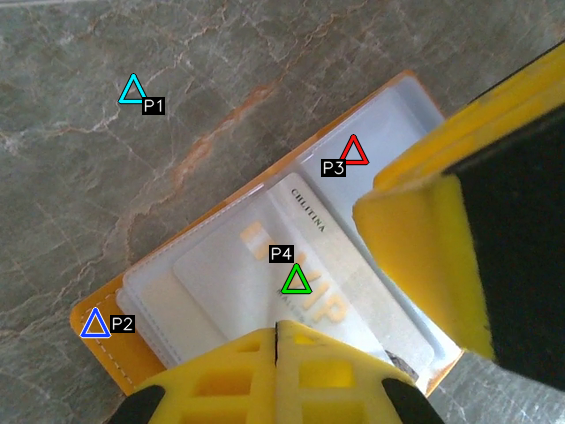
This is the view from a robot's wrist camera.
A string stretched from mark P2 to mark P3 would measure 10.5 cm.
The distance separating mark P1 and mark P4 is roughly 8.6 cm.
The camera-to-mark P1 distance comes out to 12.0 cm.
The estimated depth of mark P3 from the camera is 13.3 cm.
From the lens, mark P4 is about 11.4 cm away.
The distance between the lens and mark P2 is 10.1 cm.
